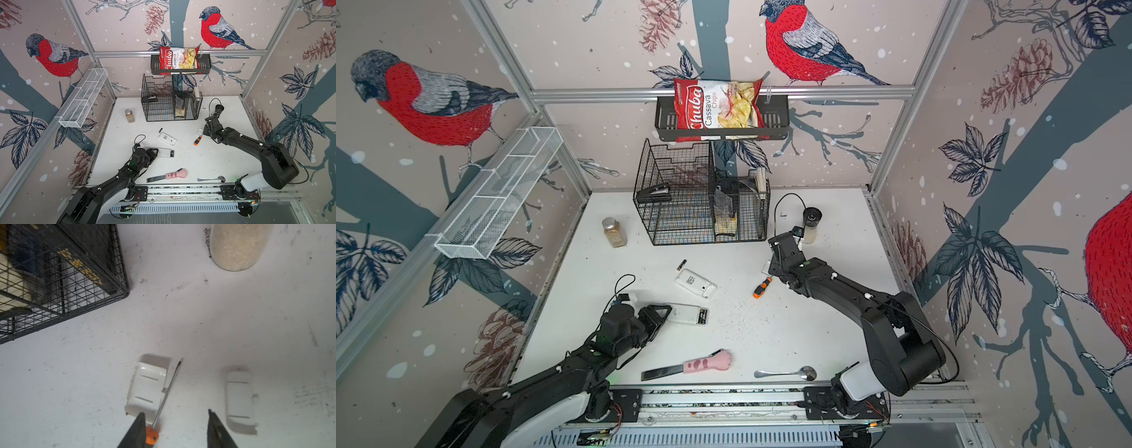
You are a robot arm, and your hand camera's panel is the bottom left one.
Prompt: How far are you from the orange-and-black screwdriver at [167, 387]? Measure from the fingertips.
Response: Approximately 8.0 cm.

